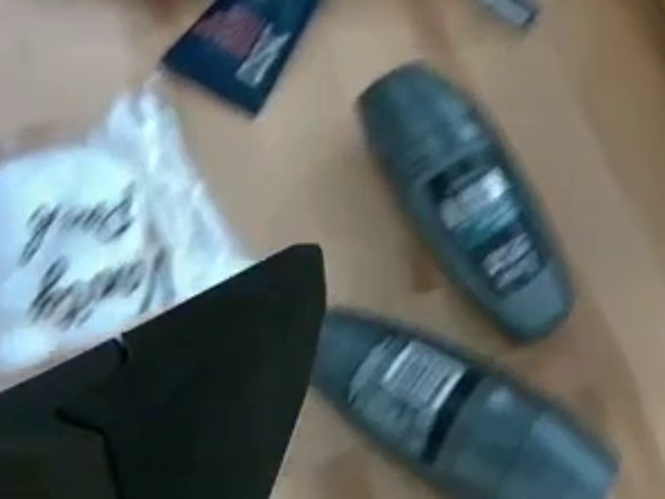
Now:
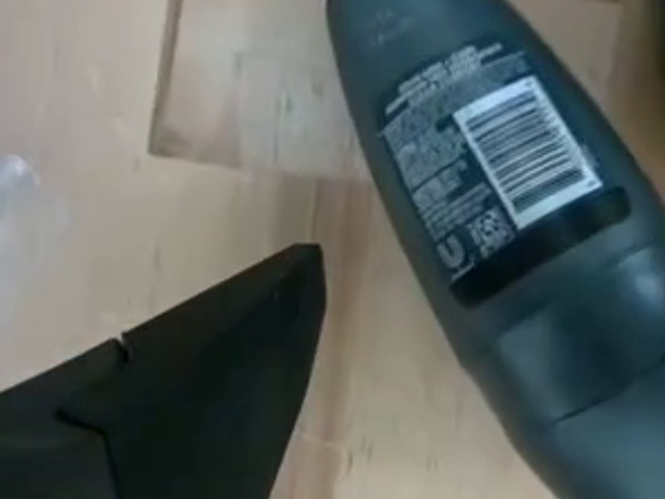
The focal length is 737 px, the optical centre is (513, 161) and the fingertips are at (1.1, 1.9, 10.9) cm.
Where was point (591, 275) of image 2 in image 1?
[477, 413]
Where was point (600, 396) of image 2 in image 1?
[509, 463]
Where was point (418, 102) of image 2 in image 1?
[362, 386]
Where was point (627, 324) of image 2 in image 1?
[503, 425]
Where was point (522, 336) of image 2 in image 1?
[461, 460]
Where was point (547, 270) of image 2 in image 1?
[456, 424]
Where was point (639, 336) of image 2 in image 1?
[512, 429]
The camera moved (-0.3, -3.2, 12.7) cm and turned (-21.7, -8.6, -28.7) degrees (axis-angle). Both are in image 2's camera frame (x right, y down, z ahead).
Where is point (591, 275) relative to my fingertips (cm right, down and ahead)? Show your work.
Match in image 1: (477, 413)
Lens distortion: small
Without the rotation = (477, 413) rotated by (21.7, 8.6, 28.7) degrees = (540, 116)
Parallax in y = 116 − 275 = -159 px
Pixels from centre = 116 − 161 = -45 px
Depth = (focal length × move down − pixels from centre × move ahead) ÷ parallax = (737 × (-3.2) − (-45) × 12.7) ÷ (-159) = (-2358.4 − (-571.5)) ÷ (-159) = -1786.9 ÷ (-159) = 11.2 cm
Right of the camera = (x − centre x) × depth ÷ focal length = (591 − 513) × 11.2 ÷ 737 = 1.2 cm
Down from the camera = (y − centre y) × depth ÷ focal length = (275 − 161) × 11.2 ÷ 737 = 1.7 cm
Offset = (right, down, depth) − fingertips = (1.2, 1.7, 11.2) − (1.1, 1.9, 10.9) = (0.1, -0.2, 0.3) cm
Is that point where the fingertips would close? yes
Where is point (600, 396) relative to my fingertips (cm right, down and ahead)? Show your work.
Match in image 1: (509, 463)
Lens distortion: small
Without the rotation = (509, 463) rotated by (21.7, 8.6, 28.7) degrees = (545, 169)
Parallax in y = 169 − 396 = -227 px
Pixels from centre = 169 − 161 = 8 px
Depth = (focal length × move down − pixels from centre × move ahead) ÷ parallax = (737 × (-3.2) − 8 × 12.7) ÷ (-227) = (-2358.4 − 101.6) ÷ (-227) = -2460 ÷ (-227) = 10.8 cm
Right of the camera = (x − centre x) × depth ÷ focal length = (600 − 513) × 10.8 ÷ 737 = 1.3 cm
Down from the camera = (y − centre y) × depth ÷ focal length = (396 − 161) × 10.8 ÷ 737 = 3.4 cm
Offset = (right, down, depth) − fingertips = (1.3, 3.4, 10.8) − (1.1, 1.9, 10.9) = (0.2, 1.5, -0.1) cm
Is that point where the fingertips would close? maybe
